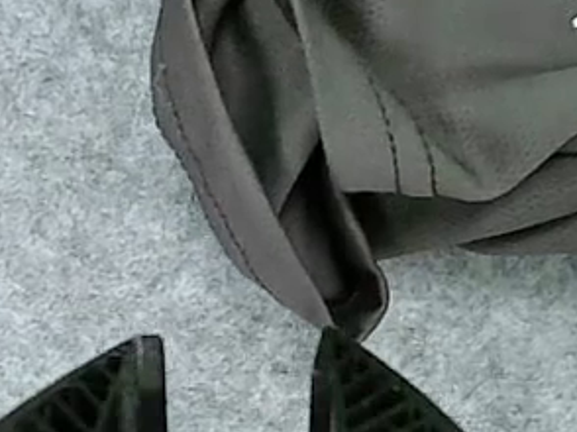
the dark shirt at (473, 12) distance from lens:
160 millimetres
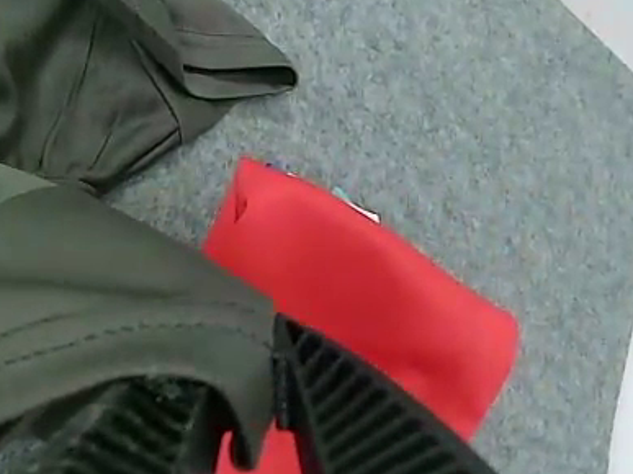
the spot at (606, 196) distance from lens:
563 millimetres
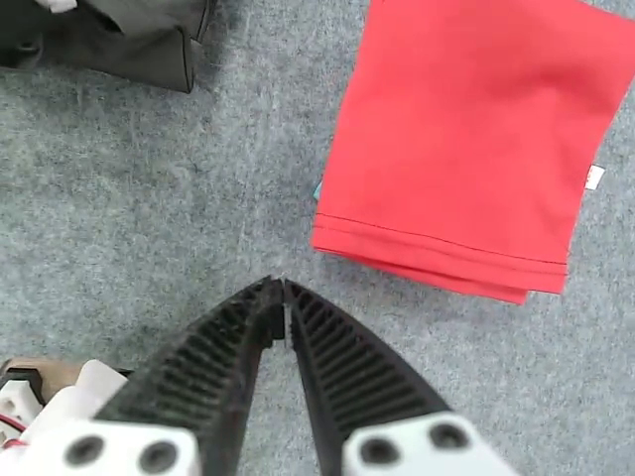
the red shirt at (466, 139) distance from lens:
250 millimetres
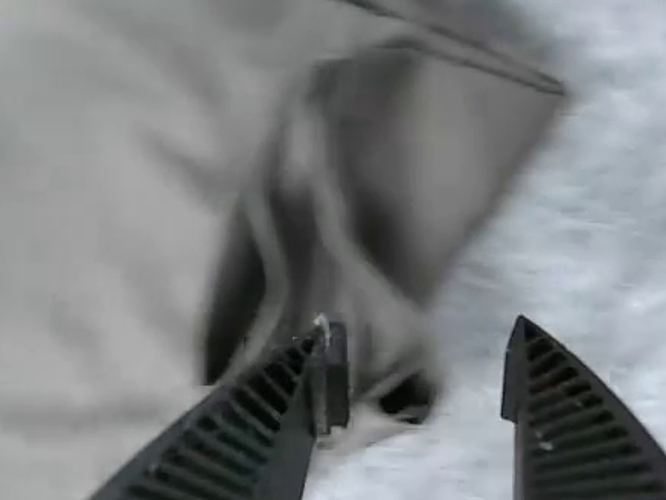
the grey shirt at (101, 177) distance from lens:
212 millimetres
